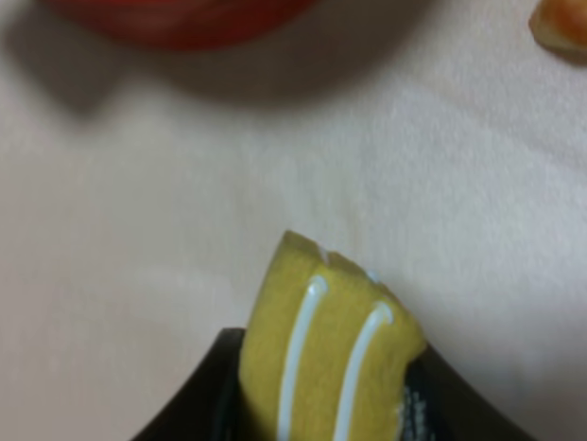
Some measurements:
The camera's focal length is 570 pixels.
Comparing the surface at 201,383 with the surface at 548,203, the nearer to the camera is the surface at 201,383.
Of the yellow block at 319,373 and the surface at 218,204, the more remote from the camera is the surface at 218,204.
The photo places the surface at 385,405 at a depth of 9 cm.
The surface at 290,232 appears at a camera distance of 18 cm.
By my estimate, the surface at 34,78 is 19 cm from the camera.
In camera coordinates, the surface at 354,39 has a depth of 19 cm.
